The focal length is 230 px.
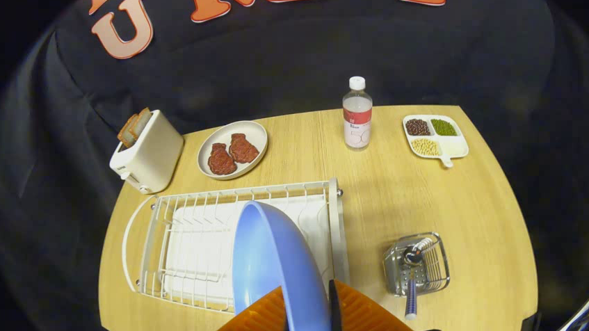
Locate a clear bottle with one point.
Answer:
[357,115]

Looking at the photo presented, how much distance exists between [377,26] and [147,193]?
77.7 centimetres

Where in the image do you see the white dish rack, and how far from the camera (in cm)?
(194, 245), 41.8 cm

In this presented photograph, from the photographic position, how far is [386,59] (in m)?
0.520

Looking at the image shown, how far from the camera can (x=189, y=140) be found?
26.34 inches

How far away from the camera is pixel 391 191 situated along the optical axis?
0.423 meters

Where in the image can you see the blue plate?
(275, 272)

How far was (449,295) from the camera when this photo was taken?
0.258 m

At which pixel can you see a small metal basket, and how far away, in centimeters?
(430, 272), 25.8 centimeters

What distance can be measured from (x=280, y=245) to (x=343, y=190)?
354mm

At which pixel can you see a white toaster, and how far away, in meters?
(149,154), 0.480 meters

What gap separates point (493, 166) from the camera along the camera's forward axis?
398 millimetres

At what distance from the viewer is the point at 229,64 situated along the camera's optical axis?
1.924 ft

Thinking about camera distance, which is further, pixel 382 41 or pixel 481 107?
pixel 481 107

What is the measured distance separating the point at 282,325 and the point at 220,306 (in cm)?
35.5

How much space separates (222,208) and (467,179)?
0.540 metres

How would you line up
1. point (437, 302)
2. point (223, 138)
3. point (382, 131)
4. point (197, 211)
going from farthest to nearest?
1. point (223, 138)
2. point (382, 131)
3. point (197, 211)
4. point (437, 302)

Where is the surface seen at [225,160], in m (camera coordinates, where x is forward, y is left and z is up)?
(0.548, 0.170, 0.018)

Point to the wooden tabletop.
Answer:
(472, 209)

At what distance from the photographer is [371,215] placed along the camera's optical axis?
0.400 m

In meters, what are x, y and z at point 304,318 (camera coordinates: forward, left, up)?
(0.078, -0.003, -0.076)

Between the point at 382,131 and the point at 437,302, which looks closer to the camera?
the point at 437,302

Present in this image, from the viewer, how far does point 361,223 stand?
394mm
